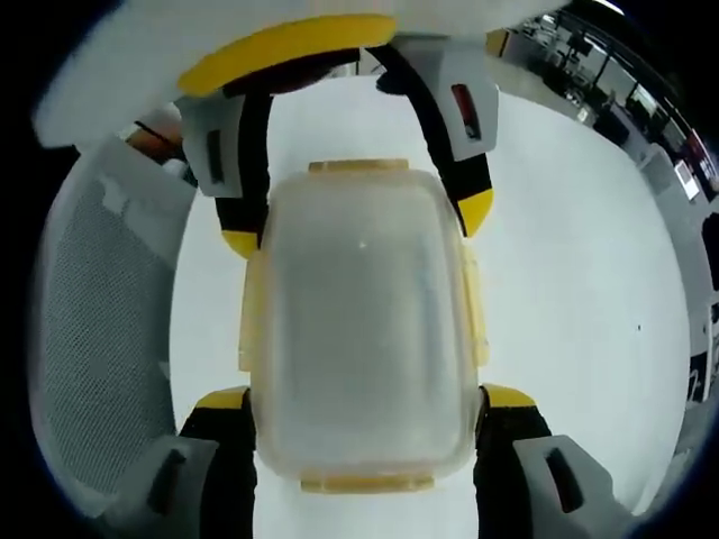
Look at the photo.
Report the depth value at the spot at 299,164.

0.231m

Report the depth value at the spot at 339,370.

0.113m

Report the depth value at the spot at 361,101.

0.278m

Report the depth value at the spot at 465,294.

0.123m

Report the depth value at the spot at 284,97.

0.295m

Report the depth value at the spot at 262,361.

0.104m

